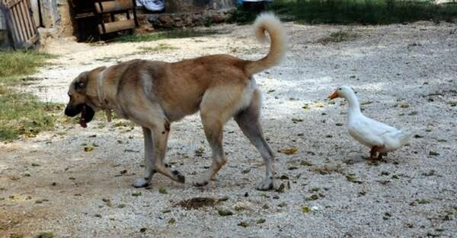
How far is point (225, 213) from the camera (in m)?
5.137
